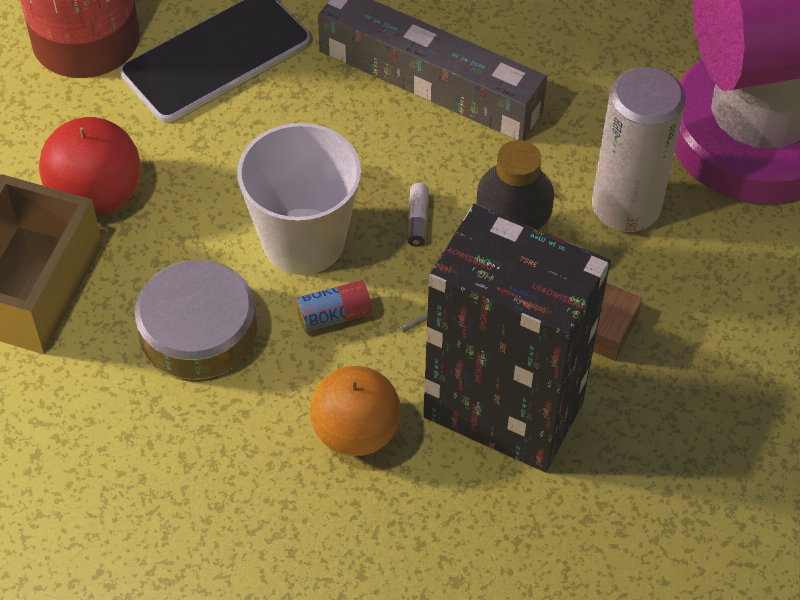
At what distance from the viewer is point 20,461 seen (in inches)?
46.56

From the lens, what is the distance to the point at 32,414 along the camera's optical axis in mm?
1203

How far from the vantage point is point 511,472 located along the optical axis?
1181 mm

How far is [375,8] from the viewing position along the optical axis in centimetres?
136.1

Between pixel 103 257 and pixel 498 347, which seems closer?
pixel 498 347

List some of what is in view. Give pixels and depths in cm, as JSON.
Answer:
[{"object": "box", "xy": [511, 335], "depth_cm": 106.6}]

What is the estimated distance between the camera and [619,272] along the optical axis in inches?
50.23

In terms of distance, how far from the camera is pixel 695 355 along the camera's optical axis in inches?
48.65

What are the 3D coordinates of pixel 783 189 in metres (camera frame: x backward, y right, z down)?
(-1.295, 0.289, -0.083)

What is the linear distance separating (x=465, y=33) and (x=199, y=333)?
373mm

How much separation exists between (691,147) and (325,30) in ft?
1.000

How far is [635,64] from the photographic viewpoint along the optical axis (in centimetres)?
139.1

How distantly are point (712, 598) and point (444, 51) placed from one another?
47.3 cm

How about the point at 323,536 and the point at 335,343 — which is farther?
the point at 335,343

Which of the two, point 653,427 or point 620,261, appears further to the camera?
point 620,261

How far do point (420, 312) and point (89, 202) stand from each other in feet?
0.828

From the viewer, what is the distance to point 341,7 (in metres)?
1.361

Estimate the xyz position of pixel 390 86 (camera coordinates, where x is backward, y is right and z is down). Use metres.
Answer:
(-1.375, -0.008, -0.171)
